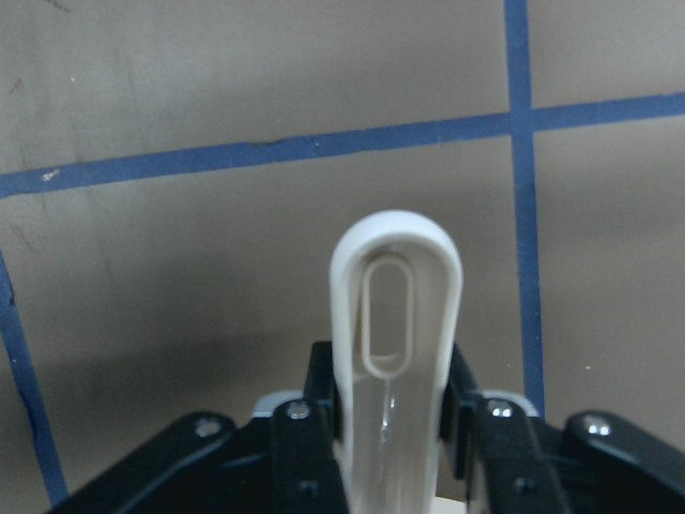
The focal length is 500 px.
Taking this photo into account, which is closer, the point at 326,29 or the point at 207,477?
the point at 207,477

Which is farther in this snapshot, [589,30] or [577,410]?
[577,410]

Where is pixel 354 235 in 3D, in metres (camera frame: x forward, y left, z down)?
(0.127, -0.002, -0.005)

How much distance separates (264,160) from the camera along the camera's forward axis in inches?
8.14

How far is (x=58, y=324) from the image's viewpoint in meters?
0.216

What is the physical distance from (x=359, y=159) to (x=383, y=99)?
2.6 centimetres

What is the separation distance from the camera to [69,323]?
0.216 metres

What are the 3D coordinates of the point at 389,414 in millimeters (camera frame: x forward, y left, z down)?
(153, -13, 49)

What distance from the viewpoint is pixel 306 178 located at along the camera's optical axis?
0.686 feet

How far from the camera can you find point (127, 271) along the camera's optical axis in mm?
213

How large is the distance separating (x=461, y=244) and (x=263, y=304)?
0.298 feet

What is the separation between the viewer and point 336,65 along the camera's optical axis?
202mm

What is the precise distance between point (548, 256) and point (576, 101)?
0.067 metres

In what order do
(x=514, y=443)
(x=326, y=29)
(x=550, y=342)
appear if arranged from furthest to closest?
(x=550, y=342) > (x=326, y=29) > (x=514, y=443)

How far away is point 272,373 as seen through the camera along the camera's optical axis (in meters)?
0.224

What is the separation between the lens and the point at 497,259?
219 mm

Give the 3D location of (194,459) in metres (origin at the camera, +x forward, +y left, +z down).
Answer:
(0.093, 0.029, 0.038)

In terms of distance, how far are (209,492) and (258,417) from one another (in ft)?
0.061

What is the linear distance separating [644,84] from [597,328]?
108 millimetres

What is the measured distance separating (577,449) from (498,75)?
156 millimetres

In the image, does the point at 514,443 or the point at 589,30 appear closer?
the point at 514,443

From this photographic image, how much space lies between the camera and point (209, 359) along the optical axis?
0.221 metres

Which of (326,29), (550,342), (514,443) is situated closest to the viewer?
(514,443)
